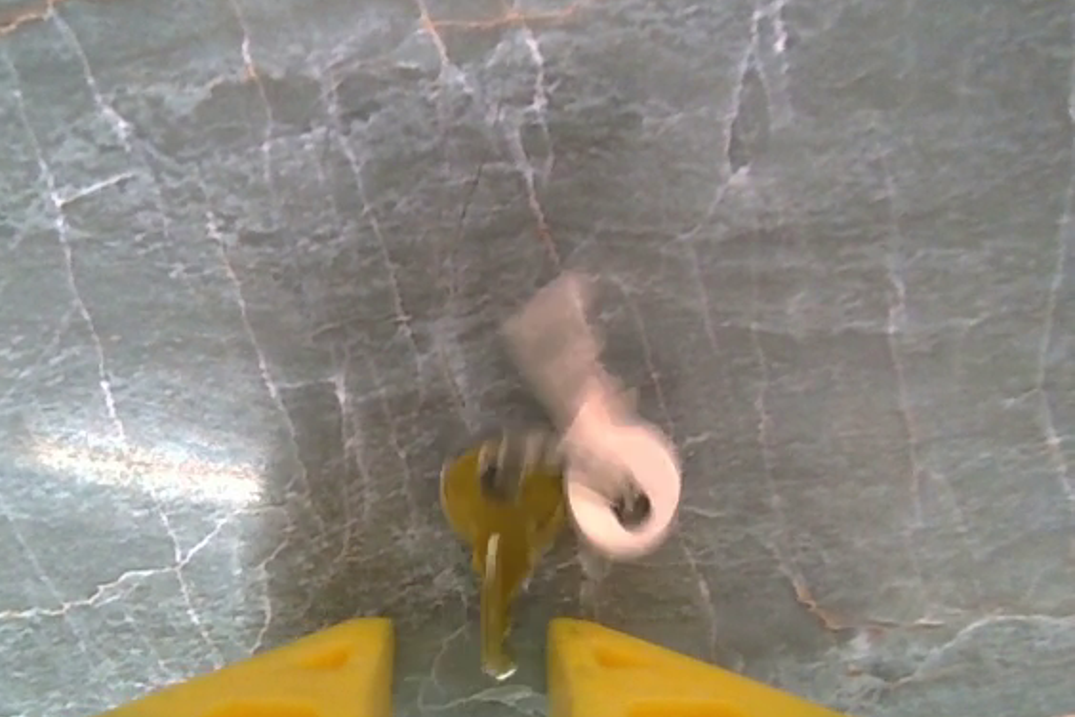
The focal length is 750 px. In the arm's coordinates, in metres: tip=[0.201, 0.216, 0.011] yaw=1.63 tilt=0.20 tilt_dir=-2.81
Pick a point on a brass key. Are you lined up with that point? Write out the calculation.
Brass key: pixel (494, 532)
Going straight down, the gripper lands at: (475, 652)
Offset right in the picture ≈ 0.002 m
Offset up in the picture ≈ 0.017 m
Picture right, in the arm's axes = (cos(yaw), sin(yaw)) = (cos(1.63), sin(1.63)) = (-0.059, 0.998)
Picture up, in the arm's axes = (-sin(yaw), cos(yaw)) = (-0.998, -0.059)
Move = offset right · picture right + offset up · picture up = 0.002 · (-0.059, 0.998) + 0.017 · (-0.998, -0.059) = (-0.017, 0.001) m
New position = tip + move = (0.201, 0.216) + (-0.017, 0.001) = (0.184, 0.217) m
Distance to move = √((-0.017)² + 0.001²) = 0.017 m
Lined up (within 0.02 m)? 0.017 < 0.02, so yes
